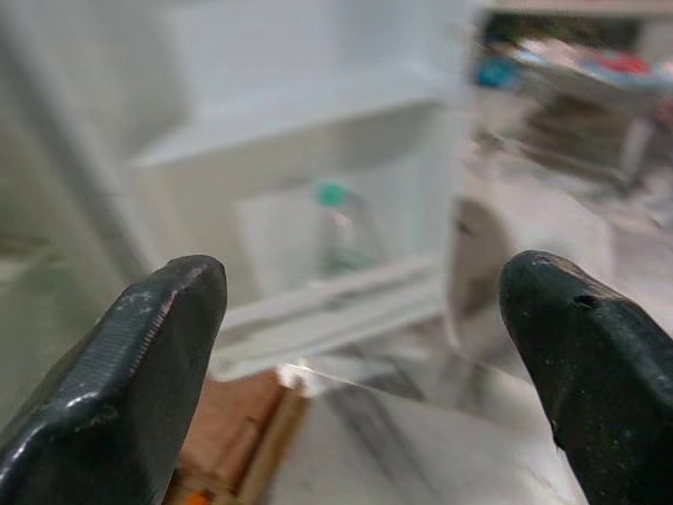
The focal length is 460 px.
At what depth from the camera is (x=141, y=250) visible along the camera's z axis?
475 millimetres

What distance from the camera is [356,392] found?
93.7 centimetres

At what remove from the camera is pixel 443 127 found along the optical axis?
1.632ft

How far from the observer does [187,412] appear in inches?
3.03

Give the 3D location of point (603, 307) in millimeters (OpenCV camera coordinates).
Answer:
(41, 9, 70)

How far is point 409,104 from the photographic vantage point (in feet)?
1.59

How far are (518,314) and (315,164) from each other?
0.47 metres

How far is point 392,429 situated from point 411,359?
6.28 inches

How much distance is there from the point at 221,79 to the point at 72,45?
0.428ft

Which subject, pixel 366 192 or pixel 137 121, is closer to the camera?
pixel 137 121

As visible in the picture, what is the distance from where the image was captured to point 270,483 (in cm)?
83.6

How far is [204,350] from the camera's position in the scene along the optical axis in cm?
8.6

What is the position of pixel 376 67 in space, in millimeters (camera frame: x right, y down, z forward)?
(43, -199, 490)

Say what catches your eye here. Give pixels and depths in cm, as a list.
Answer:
- green-capped bottle [340,227]: 60.8 cm

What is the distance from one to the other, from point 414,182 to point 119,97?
0.34 metres

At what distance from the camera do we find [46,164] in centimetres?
44.6

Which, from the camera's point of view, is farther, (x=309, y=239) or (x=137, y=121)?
(x=309, y=239)
